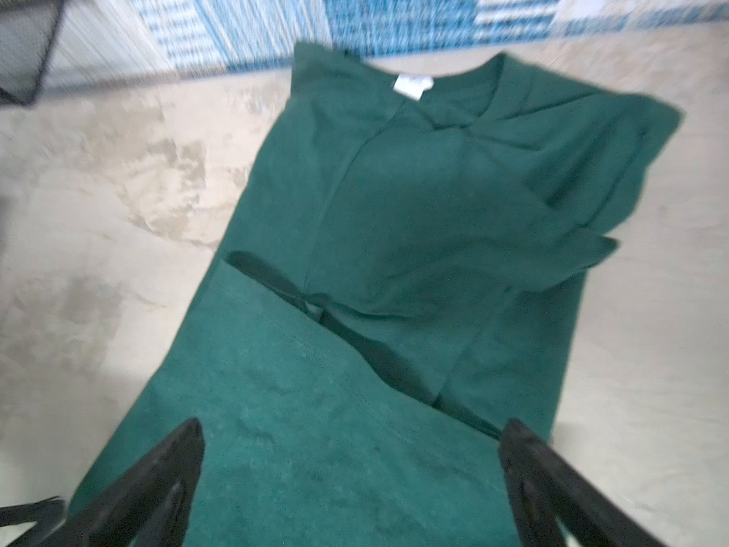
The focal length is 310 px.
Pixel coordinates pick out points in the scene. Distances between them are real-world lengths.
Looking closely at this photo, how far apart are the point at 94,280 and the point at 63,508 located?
6.81 inches

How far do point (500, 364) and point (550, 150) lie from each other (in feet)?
0.504

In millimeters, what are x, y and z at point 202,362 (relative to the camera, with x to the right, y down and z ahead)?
(-126, 64, 233)

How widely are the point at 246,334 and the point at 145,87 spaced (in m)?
0.318

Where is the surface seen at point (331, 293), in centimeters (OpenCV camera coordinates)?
(-2.6, 1.4, 23.5)

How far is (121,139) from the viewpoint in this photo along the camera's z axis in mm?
328

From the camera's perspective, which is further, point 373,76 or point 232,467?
point 373,76

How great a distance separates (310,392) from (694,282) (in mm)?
259

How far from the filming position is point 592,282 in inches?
8.46

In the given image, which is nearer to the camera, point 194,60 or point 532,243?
point 532,243

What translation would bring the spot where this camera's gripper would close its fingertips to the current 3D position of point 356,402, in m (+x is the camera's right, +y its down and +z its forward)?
(-0.001, 0.032, 0.114)

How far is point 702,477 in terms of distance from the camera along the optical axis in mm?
178

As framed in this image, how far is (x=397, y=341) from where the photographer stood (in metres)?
0.218

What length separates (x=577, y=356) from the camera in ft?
0.666

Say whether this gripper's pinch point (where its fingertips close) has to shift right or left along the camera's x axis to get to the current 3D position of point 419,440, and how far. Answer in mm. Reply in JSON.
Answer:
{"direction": "right", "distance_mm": 39}

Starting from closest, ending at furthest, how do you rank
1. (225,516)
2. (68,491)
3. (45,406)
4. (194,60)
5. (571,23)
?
(225,516), (68,491), (45,406), (571,23), (194,60)

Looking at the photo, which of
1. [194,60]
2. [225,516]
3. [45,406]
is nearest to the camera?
[225,516]

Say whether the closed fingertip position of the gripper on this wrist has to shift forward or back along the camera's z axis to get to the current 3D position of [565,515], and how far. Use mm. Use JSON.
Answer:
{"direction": "back", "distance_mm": 24}

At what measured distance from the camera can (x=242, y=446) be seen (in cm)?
21.3

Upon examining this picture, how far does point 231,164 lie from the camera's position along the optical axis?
29.4cm

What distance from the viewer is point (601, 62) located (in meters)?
0.264

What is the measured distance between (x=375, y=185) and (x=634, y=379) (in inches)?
8.31

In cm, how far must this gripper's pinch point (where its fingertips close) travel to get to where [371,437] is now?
12.0

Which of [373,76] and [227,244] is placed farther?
[373,76]

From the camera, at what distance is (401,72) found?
297 mm

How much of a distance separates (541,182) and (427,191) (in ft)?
0.275

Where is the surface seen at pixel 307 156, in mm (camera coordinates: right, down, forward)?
(-52, -98, 271)
